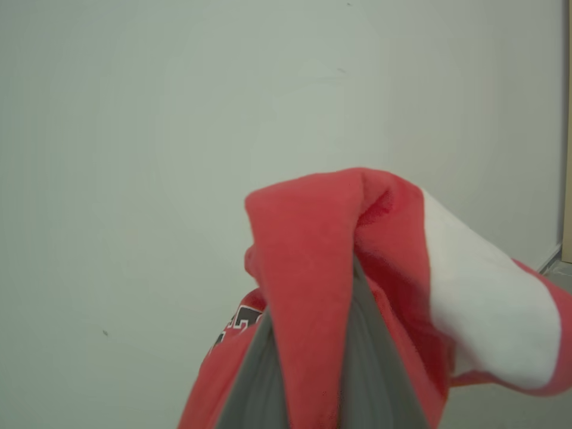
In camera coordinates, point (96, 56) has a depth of 0.364 metres.
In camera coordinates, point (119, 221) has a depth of 0.388 metres.
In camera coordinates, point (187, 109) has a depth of 0.410 metres.
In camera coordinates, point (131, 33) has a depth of 0.375 metres.
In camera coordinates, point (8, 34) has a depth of 0.329 metres.
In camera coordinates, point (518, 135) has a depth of 0.765 metres.
